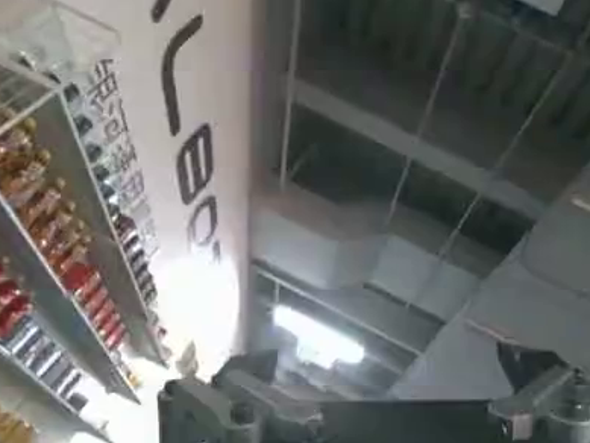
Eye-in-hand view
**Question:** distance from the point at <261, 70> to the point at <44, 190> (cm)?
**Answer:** Just about 238.3 cm.

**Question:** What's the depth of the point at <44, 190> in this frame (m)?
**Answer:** It's roughly 2.108 m from the lens.

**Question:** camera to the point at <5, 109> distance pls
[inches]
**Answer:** 66.5 in.

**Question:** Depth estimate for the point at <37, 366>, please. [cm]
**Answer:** About 276.5 cm from the camera.

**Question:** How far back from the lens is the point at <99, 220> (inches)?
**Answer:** 95.7 in from the camera.

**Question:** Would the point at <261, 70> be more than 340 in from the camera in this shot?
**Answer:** Nope.

